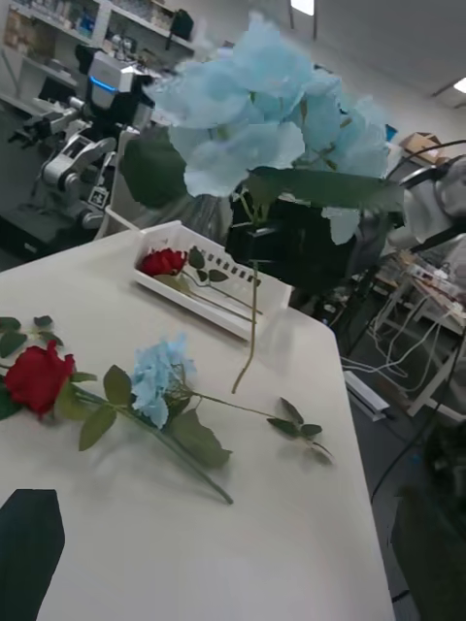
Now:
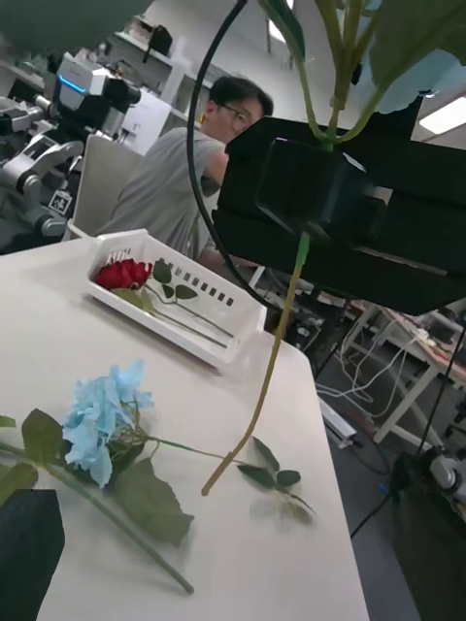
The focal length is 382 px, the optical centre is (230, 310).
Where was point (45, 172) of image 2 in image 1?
[82, 169]
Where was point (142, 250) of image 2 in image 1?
[177, 240]
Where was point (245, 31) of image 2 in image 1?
[266, 7]
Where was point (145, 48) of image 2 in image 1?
[166, 34]
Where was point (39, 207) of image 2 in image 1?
[78, 202]
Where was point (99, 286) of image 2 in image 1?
[143, 274]
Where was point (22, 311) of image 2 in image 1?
[84, 297]
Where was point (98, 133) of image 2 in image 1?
[129, 129]
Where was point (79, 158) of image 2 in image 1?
[112, 154]
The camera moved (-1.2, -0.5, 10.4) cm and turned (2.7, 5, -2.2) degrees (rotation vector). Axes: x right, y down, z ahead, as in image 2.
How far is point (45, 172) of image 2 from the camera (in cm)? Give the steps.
Same point in image 1: (82, 169)
Lens distortion: small
With the camera's turn undone = (82, 169) rotated by (-2.7, -5, 2.2) degrees = (51, 178)
Shift in x = 51 - 45 = 6 px, too small to triangulate
Depth ≈ 198.4 cm
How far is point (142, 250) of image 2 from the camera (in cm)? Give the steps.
Same point in image 1: (177, 240)
Lens distortion: small
With the camera's turn undone = (177, 240) rotated by (-2.7, -5, 2.2) degrees = (145, 255)
Shift in y = 255 - 250 = 5 px, too small to triangulate
Depth ≈ 95.0 cm
